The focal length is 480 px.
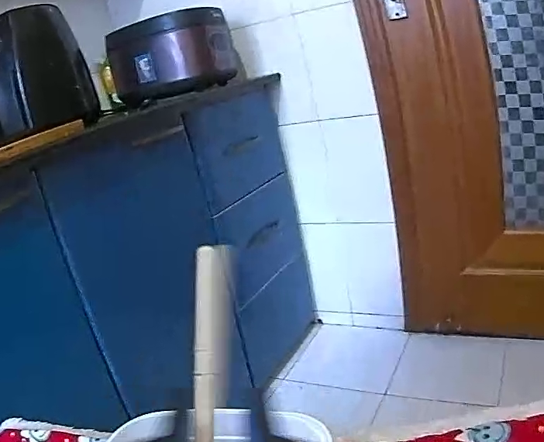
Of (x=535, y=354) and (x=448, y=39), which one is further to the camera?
(x=535, y=354)

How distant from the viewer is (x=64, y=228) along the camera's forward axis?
693mm

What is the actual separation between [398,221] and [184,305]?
24.33 inches

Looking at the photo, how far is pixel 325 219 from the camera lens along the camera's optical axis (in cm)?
137.2

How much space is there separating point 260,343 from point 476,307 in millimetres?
604

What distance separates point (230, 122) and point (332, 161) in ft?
1.088

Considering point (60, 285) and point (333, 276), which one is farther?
point (333, 276)

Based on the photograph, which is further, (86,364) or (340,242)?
(340,242)

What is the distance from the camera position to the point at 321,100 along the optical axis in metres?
1.244

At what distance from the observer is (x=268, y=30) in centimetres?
122.4

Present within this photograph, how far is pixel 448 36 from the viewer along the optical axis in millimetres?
1007

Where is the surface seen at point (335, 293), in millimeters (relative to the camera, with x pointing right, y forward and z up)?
(197, 1453, -221)

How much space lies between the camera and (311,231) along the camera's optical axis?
1405 mm

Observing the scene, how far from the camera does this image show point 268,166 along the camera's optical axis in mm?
1251

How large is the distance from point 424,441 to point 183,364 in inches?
28.76

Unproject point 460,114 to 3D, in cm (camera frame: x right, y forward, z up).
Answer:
(45.5, 106.5, 26.3)

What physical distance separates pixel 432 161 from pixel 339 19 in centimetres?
42.3

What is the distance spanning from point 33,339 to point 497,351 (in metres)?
1.139

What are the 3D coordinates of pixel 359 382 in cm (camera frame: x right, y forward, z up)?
(24.2, 120.2, -42.3)

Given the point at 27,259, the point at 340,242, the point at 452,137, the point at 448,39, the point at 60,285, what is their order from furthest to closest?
the point at 340,242
the point at 452,137
the point at 448,39
the point at 60,285
the point at 27,259

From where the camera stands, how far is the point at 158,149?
88.8 centimetres

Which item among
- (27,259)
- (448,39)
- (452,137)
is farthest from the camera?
(452,137)

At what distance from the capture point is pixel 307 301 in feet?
4.716
